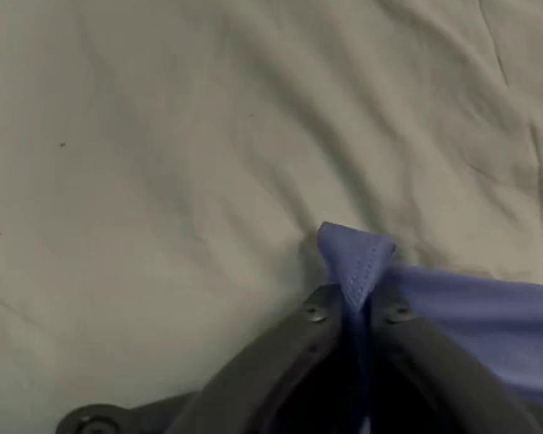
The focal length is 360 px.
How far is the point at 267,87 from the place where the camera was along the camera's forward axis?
0.144 meters

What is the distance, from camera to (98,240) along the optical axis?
126 millimetres

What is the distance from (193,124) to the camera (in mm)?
141

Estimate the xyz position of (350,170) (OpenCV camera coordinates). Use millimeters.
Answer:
(28, -17, 125)

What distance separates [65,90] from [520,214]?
0.213 m

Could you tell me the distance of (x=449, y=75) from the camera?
0.137m

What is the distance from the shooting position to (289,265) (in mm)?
115

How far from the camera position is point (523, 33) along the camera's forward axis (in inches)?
5.70

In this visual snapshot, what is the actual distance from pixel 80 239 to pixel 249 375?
8.8 cm

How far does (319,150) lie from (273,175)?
20mm

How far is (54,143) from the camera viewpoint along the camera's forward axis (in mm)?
146

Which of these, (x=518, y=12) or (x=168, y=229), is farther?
(x=518, y=12)

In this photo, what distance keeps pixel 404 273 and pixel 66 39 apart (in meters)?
0.216

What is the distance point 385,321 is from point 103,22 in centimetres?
20.9

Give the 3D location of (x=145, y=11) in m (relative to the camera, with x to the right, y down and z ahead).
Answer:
(-0.079, -0.112, 0.177)

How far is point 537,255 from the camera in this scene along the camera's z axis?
4.03 inches

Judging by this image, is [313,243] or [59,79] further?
[59,79]

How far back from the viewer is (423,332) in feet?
0.257

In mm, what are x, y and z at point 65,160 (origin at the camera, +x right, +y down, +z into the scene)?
(-91, -19, 142)

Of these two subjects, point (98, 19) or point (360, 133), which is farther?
point (98, 19)

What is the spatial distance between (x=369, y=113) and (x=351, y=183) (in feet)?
0.109
